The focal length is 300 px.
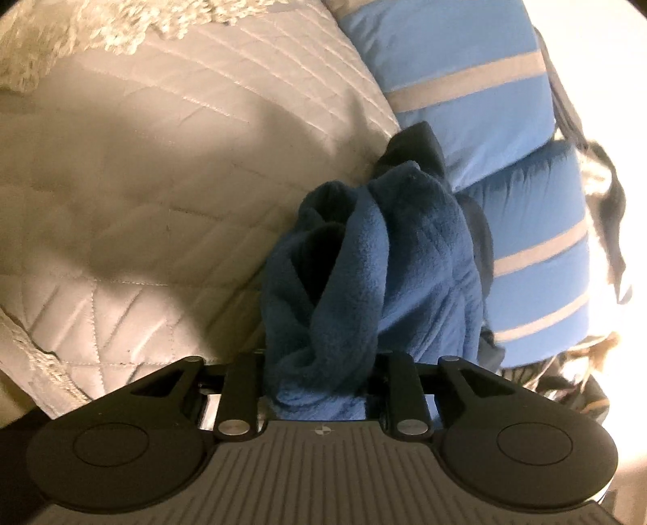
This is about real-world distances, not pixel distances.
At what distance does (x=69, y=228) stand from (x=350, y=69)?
416 mm

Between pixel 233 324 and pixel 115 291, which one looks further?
pixel 233 324

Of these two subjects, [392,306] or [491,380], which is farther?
[392,306]

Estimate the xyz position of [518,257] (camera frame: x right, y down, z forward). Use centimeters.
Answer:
(41.5, -3.1, 53.7)

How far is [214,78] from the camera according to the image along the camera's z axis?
18.5 cm

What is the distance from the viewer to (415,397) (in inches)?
2.78

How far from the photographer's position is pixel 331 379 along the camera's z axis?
0.309 feet

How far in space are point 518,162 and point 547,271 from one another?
258mm

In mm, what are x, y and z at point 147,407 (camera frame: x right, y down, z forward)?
(-44, 34, 61)

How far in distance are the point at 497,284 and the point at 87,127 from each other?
71.1cm

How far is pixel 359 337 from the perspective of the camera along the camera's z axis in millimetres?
96

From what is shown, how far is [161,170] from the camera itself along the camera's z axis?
0.490 ft

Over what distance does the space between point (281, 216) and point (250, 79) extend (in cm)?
13.1

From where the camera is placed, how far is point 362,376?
95mm

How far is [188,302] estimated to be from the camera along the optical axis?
15.3cm

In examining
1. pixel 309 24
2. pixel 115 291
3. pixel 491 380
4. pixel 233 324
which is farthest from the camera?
pixel 309 24

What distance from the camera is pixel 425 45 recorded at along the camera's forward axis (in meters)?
0.336
